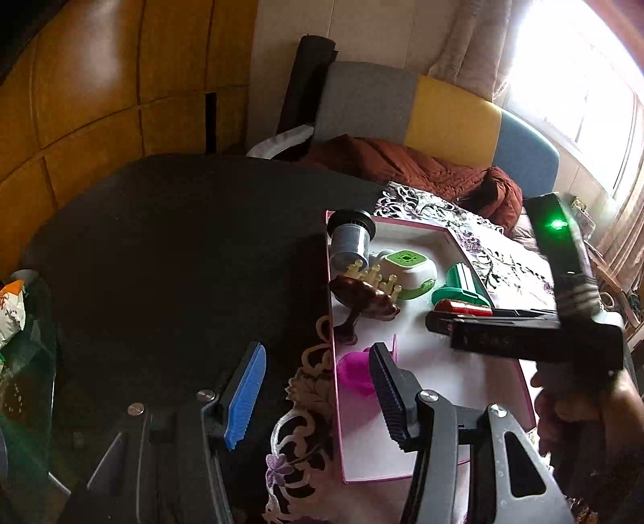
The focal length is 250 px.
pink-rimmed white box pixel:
(435, 226)
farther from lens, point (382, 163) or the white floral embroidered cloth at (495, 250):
point (382, 163)
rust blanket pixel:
(403, 161)
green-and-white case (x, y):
(407, 266)
